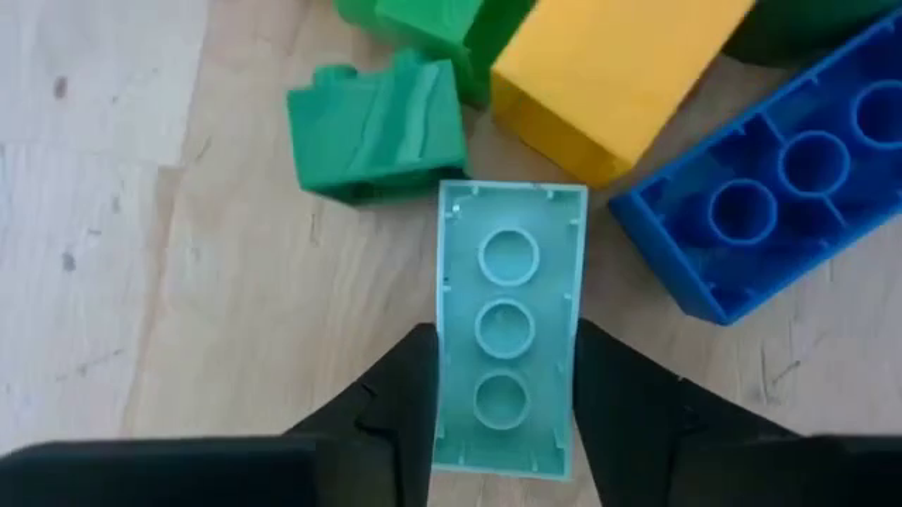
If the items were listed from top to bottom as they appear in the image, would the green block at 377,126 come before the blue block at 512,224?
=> yes
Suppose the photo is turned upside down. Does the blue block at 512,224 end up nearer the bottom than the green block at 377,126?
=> no
